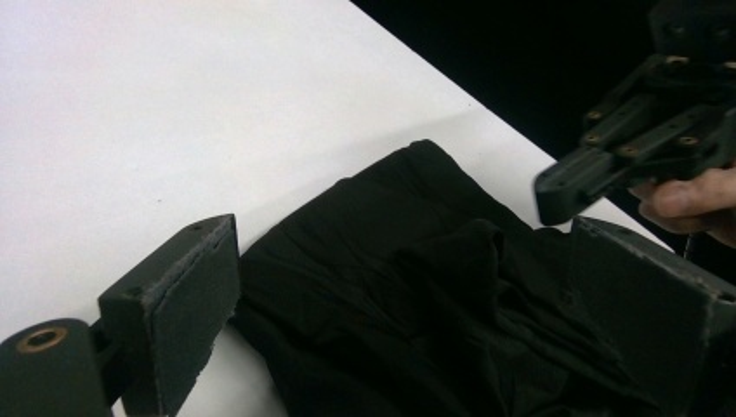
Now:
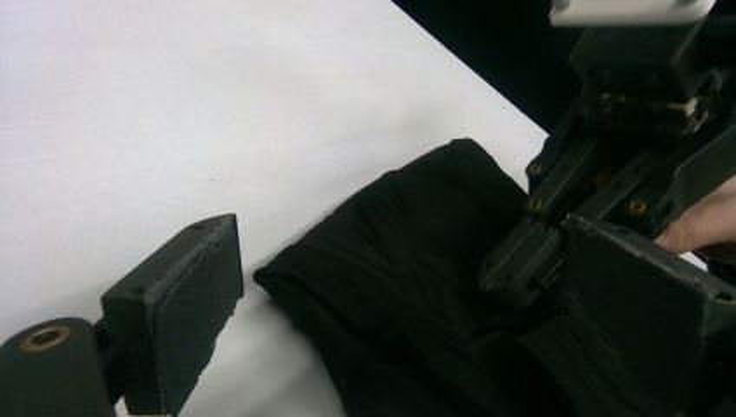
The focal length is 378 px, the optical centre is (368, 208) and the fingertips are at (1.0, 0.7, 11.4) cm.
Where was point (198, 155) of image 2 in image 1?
[146, 177]
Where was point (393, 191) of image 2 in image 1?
[344, 198]
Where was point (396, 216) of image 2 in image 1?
[348, 224]
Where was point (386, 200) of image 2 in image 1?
[335, 207]
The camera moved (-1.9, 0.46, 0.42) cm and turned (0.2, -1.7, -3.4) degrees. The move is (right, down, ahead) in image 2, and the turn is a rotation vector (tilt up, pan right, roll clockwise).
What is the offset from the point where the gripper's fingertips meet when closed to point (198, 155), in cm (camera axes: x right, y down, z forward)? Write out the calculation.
Same point in image 1: (146, 177)
Lens distortion: small
With the camera's turn undone = (146, 177) rotated by (-0.2, 1.7, 3.4) degrees = (163, 166)
Shift in x = 163 - 198 = -35 px
Pixels from centre = 163 - 368 = -205 px
Depth = (focal length · move right - pixels from centre · move ahead) / shift = (378 · (-1.9) - (-205) · 0.42) / (-35) = (-718.2 - (-86.1)) / (-35) = -632.1 / (-35) = 18.1 cm
Right of the camera = (x - centre x) · depth / focal length = (198 - 368) · 18.1 / 378 = -8.1 cm
Down from the camera = (y - centre y) · depth / focal length = (155 - 208) · 18.1 / 378 = -2.5 cm
From the fingertips = (right, down, depth) - fingertips = (-8.1, -2.5, 18.1) - (1.0, 0.7, 11.4) = (-9.1, -3.2, 6.7) cm
Would closing now pinch that exact spot? no
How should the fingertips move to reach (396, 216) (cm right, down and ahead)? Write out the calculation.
Same point in image 1: (348, 224)
Lens distortion: small
With the camera's turn undone = (348, 224) rotated by (-0.2, 1.7, 3.4) degrees = (358, 224)
Shift in x = 358 - 396 = -38 px
Pixels from centre = 358 - 368 = -10 px
Depth = (focal length · move right - pixels from centre · move ahead) / shift = (378 · (-1.9) - (-10) · 0.42) / (-38) = (-718.2 - (-4.2)) / (-38) = -714 / (-38) = 18.8 cm
Right of the camera = (x - centre x) · depth / focal length = (396 - 368) · 18.8 / 378 = 1.4 cm
Down from the camera = (y - centre y) · depth / focal length = (216 - 208) · 18.8 / 378 = 0.4 cm
From the fingertips = (right, down, depth) - fingertips = (1.4, 0.4, 18.8) - (1.0, 0.7, 11.4) = (0.4, -0.3, 7.4) cm
Would closing now pinch that exact spot? no
